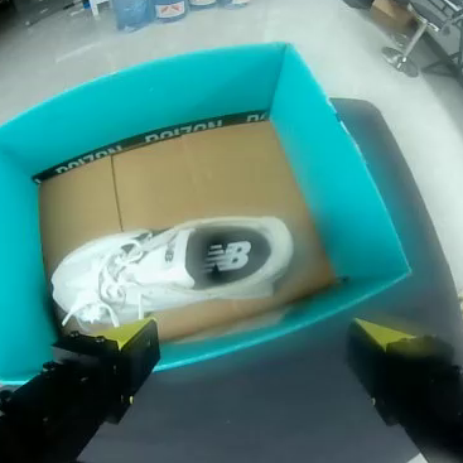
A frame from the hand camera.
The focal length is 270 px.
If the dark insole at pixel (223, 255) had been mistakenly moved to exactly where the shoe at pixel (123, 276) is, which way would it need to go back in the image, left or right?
right

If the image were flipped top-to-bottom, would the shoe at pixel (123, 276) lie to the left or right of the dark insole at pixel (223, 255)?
left

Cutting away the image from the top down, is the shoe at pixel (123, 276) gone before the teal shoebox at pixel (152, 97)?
no

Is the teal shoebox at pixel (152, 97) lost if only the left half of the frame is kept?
no

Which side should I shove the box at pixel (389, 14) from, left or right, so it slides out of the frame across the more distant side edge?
right

